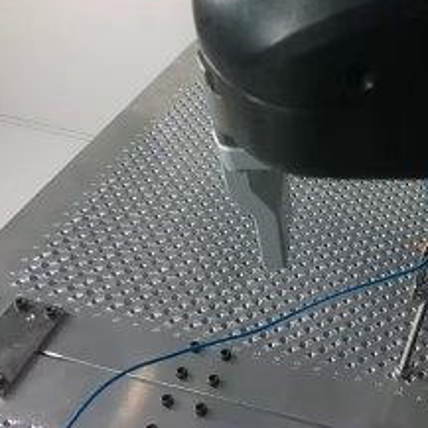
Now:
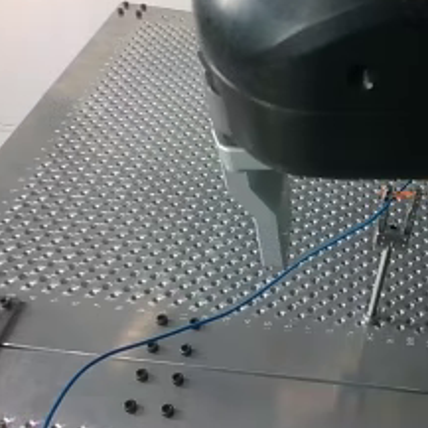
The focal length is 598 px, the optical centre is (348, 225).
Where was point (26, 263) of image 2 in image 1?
[76, 275]
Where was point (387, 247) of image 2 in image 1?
[424, 301]
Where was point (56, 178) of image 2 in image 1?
[117, 195]
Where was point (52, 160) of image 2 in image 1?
[116, 178]
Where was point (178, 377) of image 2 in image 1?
[202, 408]
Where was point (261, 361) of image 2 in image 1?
[285, 402]
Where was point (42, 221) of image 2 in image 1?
[97, 236]
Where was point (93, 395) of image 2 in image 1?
[118, 414]
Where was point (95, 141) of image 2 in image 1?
[159, 162]
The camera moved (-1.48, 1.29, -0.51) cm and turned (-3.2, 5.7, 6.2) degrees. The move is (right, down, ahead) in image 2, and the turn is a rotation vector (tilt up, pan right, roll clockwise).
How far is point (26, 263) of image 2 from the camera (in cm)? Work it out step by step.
In image 1: (76, 275)
Lens distortion: small
Without the rotation = (76, 275) rotated by (3.2, -5.7, -6.2) degrees = (8, 277)
Disparity in x = 8 - 26 = -18 px
Pixels from centre = 8 - 348 = -340 px
Depth = (focal length * move right - pixels from centre * move ahead) / disparity = (598 * (-1.48) - (-340) * (-0.51)) / (-18) = (-885.04 - 173.4) / (-18) = -1058.44 / (-18) = 58.8 cm
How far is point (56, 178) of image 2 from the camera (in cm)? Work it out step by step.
In image 1: (117, 195)
Lens distortion: small
Without the rotation = (117, 195) rotated by (3.2, -5.7, -6.2) degrees = (41, 189)
Disparity in x = 41 - 56 = -15 px
Pixels from centre = 41 - 348 = -307 px
Depth = (focal length * move right - pixels from centre * move ahead) / disparity = (598 * (-1.48) - (-307) * (-0.51)) / (-15) = (-885.04 - 156.57) / (-15) = -1041.61 / (-15) = 69.4 cm
